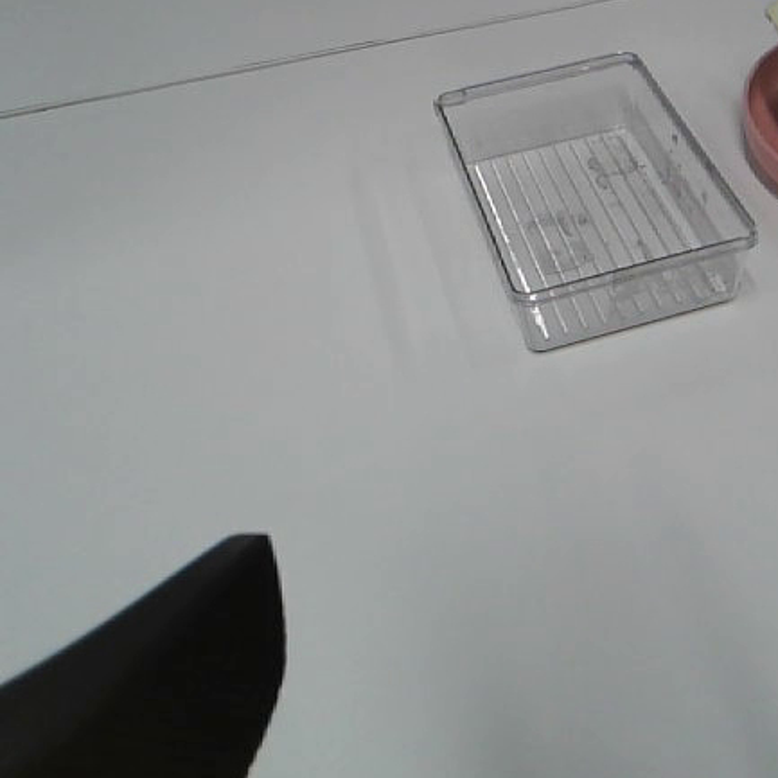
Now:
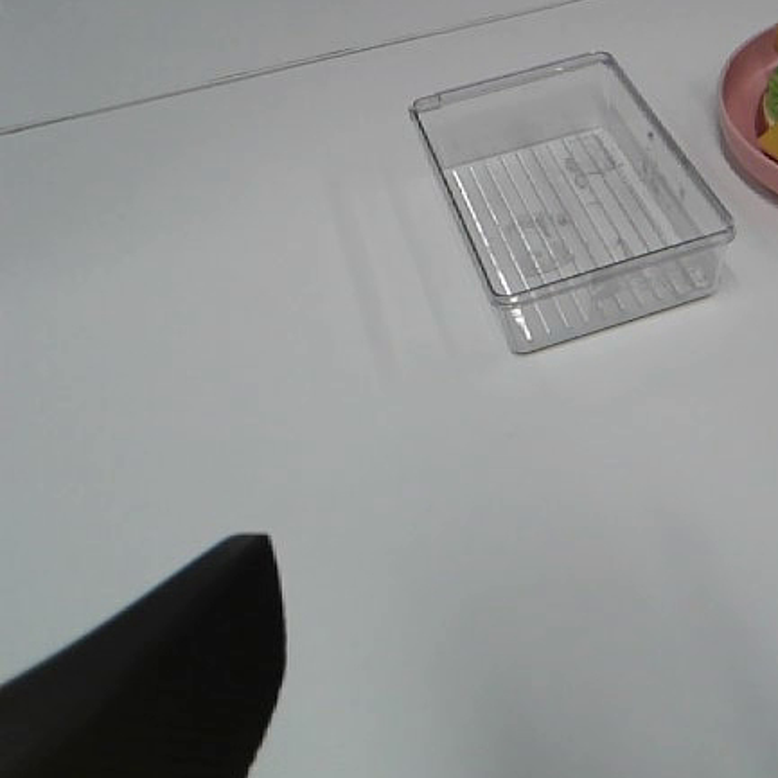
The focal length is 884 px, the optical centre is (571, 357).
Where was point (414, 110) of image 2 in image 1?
[439, 104]
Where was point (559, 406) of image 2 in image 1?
[574, 406]
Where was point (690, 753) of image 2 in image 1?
[695, 758]
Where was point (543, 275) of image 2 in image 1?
[562, 274]
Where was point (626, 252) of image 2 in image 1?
[646, 254]
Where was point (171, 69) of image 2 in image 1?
[198, 55]
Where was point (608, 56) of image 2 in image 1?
[634, 57]
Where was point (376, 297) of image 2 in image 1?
[395, 289]
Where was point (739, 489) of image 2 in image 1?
[752, 496]
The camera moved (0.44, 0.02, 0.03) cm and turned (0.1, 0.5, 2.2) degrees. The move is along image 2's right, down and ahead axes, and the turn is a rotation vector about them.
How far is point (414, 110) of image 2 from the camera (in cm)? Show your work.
Same point in image 1: (439, 104)
Lens distortion: small
With the camera's turn undone = (439, 104) rotated by (-0.1, -0.5, -2.2) degrees = (422, 111)
Shift in x = 422 - 414 = 8 px, too small to triangulate
Estimated depth: about 54.5 cm
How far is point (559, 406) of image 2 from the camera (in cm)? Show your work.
Same point in image 1: (574, 406)
Lens distortion: small
With the camera's turn undone = (574, 406) rotated by (-0.1, -0.5, -2.2) degrees = (568, 408)
Shift in x = 568 - 559 = 9 px, too small to triangulate
Estimated depth: about 44.8 cm
